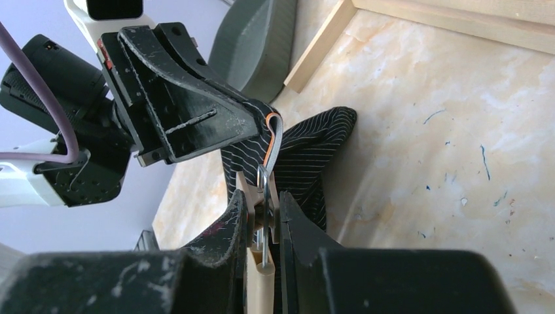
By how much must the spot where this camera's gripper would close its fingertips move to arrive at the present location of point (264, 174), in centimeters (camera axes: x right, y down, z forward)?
(-0.3, -1.2, 0.1)

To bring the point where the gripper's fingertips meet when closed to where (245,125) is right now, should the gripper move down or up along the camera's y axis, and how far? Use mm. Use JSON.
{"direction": "up", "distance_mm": 41}

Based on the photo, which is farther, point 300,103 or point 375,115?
point 300,103

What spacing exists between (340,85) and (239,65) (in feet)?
1.249

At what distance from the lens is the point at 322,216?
0.857ft

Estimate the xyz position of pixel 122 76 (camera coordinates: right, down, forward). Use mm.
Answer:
(-108, -57, 195)

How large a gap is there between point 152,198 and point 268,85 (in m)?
0.587

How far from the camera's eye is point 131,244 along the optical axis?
82.4 cm

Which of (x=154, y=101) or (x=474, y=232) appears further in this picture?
(x=154, y=101)

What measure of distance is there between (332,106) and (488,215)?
0.195 metres

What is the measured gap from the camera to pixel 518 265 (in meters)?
0.150

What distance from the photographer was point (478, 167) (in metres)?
0.182

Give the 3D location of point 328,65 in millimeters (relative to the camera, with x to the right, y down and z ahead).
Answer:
(65, -120, 361)

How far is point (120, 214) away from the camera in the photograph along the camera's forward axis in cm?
79.4

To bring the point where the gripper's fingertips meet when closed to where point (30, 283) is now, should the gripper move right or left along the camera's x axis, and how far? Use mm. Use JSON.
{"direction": "left", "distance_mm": 23}

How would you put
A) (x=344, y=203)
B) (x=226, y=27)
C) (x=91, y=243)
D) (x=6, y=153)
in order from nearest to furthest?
(x=344, y=203) → (x=6, y=153) → (x=226, y=27) → (x=91, y=243)

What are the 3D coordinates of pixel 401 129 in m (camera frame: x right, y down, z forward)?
(0.105, -0.025, 0.239)

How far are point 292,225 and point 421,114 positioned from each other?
0.603 ft

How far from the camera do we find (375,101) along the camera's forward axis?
27.5 cm

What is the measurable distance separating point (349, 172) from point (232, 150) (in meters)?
0.124

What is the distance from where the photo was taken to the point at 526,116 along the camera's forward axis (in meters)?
0.171

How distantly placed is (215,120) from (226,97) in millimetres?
18

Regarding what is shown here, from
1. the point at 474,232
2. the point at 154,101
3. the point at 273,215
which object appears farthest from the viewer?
the point at 154,101

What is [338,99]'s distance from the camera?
0.322 metres

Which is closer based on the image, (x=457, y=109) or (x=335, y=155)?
(x=457, y=109)

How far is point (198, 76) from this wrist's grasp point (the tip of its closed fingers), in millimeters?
107

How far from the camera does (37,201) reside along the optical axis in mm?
297
